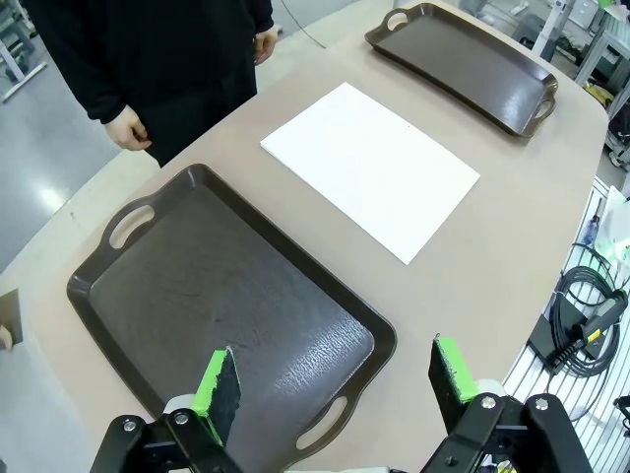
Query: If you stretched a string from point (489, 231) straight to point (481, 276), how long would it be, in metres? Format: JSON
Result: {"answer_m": 0.078}
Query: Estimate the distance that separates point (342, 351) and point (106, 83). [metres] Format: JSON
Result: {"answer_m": 0.597}
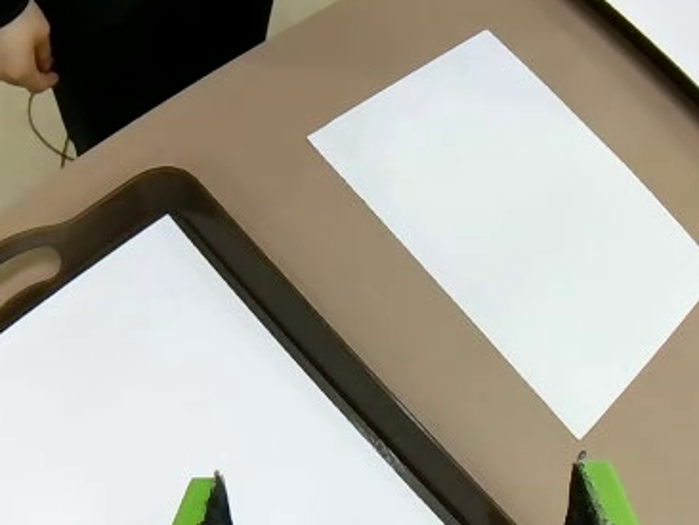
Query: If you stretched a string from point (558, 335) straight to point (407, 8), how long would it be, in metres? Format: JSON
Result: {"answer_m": 0.314}
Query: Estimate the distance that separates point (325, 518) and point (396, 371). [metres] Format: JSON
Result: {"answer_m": 0.108}
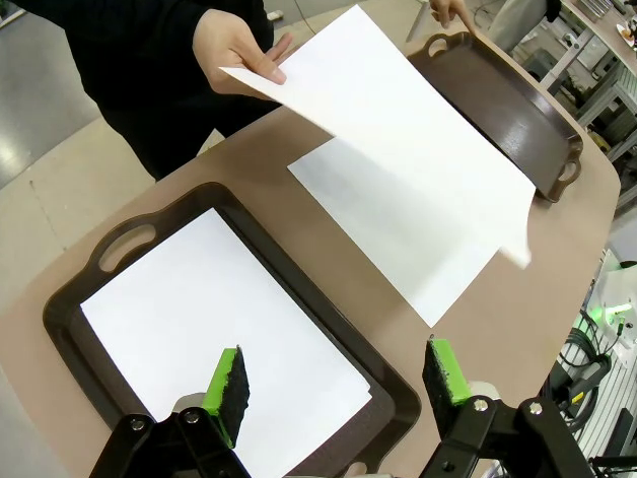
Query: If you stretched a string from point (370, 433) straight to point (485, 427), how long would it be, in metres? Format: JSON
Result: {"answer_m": 0.356}
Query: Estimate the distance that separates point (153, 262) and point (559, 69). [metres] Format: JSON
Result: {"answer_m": 2.203}
